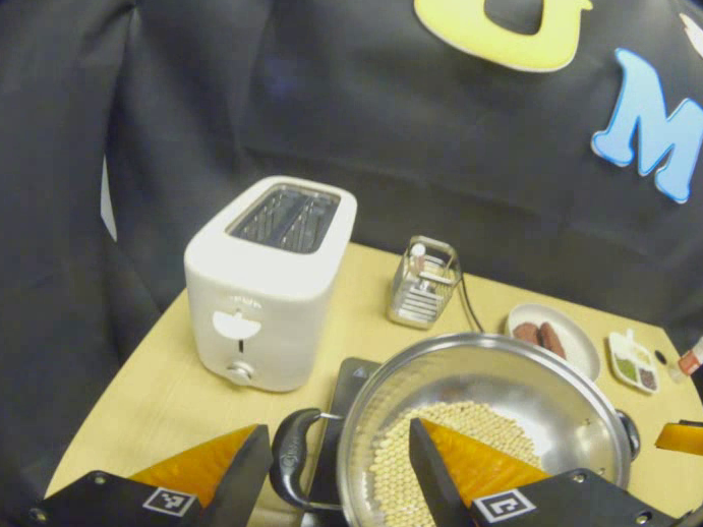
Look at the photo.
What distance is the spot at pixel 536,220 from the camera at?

Approximately 0.582 meters.

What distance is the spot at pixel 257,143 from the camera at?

Approximately 0.541 meters.

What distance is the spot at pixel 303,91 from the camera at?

Approximately 0.480 meters.

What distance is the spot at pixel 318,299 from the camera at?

Approximately 0.246 meters.

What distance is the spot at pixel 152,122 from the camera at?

Approximately 0.504 meters.

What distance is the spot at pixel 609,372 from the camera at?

Approximately 0.449 meters.

